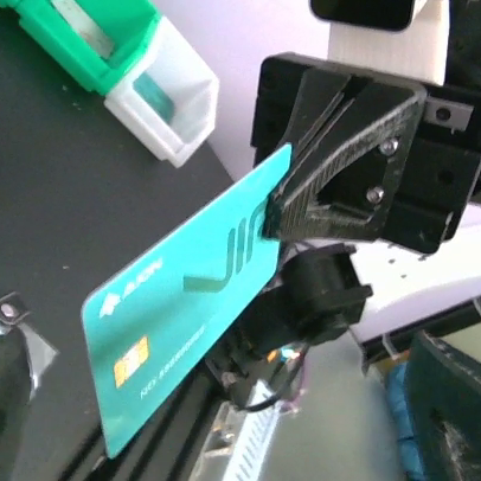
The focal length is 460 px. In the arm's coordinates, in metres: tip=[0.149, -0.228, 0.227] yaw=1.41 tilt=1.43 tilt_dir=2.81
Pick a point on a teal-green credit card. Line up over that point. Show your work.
Teal-green credit card: at (152, 321)
Going straight down, the gripper lands at: (128, 401)
Error right in the picture: about -0.008 m, ignoring height (the point only appears right of the landing spot because of the viewpoint)
Error up in the picture: about 0.012 m
Picture right, in the arm's axes = (cos(yaw), sin(yaw)) = (cos(1.41), sin(1.41)) = (0.160, 0.987)
Picture up, in the arm's axes = (-sin(yaw), cos(yaw)) = (-0.987, 0.160)
Move = error right * picture right + error up * picture up = -0.008 * (0.160, 0.987) + 0.012 * (-0.987, 0.160) = (-0.013, -0.006) m
New position = tip + move = (0.149, -0.228) + (-0.013, -0.006) = (0.136, -0.234) m
Length of the move = sqrt((-0.013)^2 + (-0.006)^2) = 0.014 m
Lined up already (within 0.02 m)? 0.014 < 0.02, so yes
